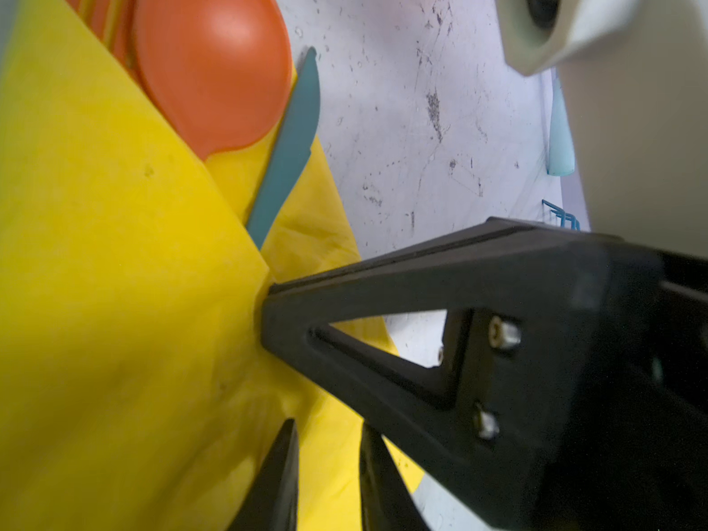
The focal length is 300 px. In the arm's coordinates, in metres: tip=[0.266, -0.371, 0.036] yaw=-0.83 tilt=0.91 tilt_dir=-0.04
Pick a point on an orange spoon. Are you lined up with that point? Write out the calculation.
Orange spoon: pixel (210, 47)
Spot straight below the gripper: (303, 428)
Offset right in the picture ~ -0.042 m
Offset up in the picture ~ 0.102 m
Picture right, in the arm's axes = (cos(yaw), sin(yaw)) = (cos(-0.83), sin(-0.83)) = (0.675, -0.738)
Picture up, in the arm's axes = (-sin(yaw), cos(yaw)) = (0.738, 0.675)
Move = offset right * picture right + offset up * picture up = -0.042 * (0.675, -0.738) + 0.102 * (0.738, 0.675) = (0.047, 0.100) m
Target = tip + move = (0.266, -0.371) + (0.047, 0.100) = (0.313, -0.271) m
Distance to move = sqrt(0.047**2 + 0.100**2) = 0.110 m
Lined up (within 0.02 m)? 0.110 >= 0.02, so no
